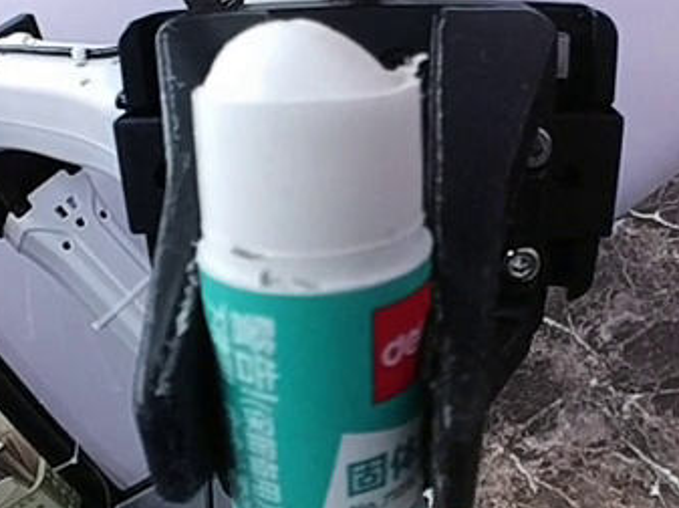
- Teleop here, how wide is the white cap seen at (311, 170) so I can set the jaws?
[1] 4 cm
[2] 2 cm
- [2]
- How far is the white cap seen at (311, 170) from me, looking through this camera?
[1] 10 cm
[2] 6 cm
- [2]
